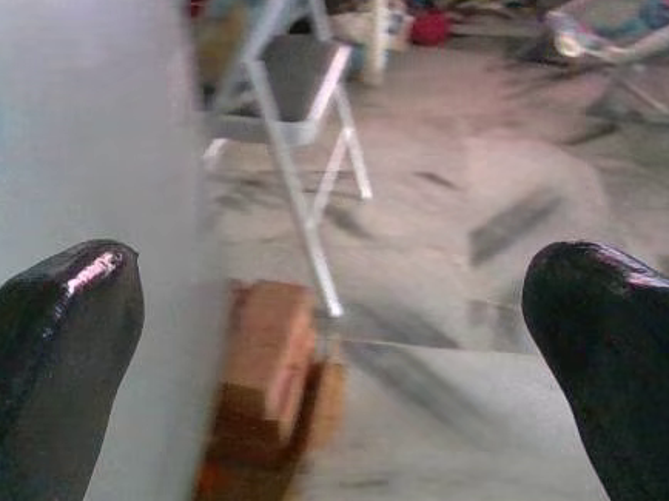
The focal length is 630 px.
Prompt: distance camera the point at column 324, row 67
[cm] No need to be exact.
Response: It's about 113 cm away.

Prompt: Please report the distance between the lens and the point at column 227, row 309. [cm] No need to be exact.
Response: Maybe 87 cm.

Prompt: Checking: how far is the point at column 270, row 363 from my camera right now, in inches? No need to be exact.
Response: Looks like 34 in.

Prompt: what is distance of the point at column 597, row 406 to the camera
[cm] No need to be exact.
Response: Around 9 cm.

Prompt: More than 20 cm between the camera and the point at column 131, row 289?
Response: No.

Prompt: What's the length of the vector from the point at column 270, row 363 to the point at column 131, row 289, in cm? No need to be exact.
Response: Best guess: 77 cm.

